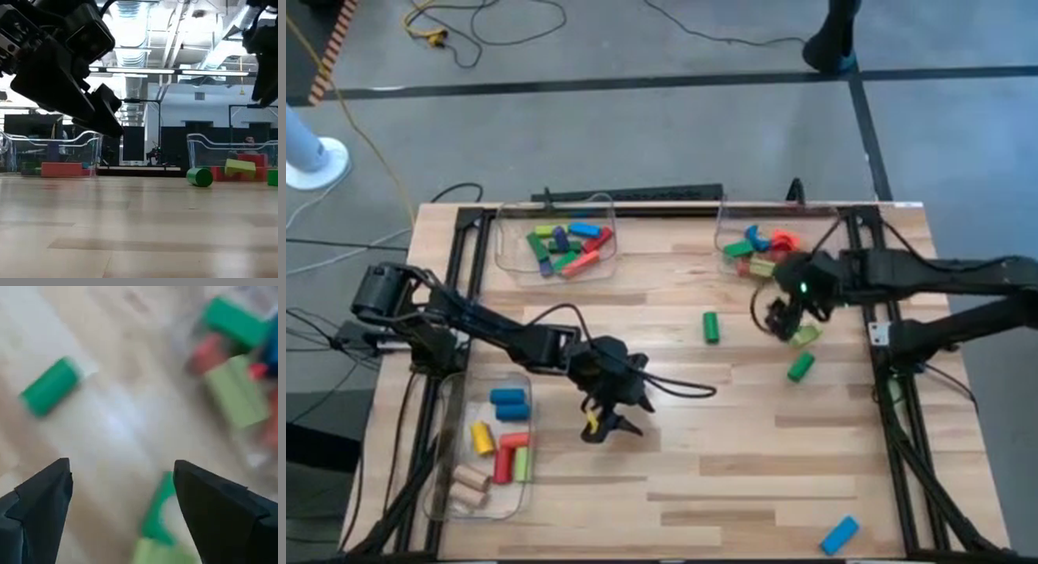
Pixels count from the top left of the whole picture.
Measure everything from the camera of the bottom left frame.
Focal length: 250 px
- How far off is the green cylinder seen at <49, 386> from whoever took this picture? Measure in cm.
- 23.6 cm
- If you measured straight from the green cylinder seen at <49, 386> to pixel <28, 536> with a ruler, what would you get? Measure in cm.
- 19.7 cm
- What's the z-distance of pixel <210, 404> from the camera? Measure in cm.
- 27.4 cm
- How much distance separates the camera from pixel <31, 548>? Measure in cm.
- 6.2 cm
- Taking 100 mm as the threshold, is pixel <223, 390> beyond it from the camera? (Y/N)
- Y
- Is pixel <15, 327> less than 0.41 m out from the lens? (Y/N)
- Y
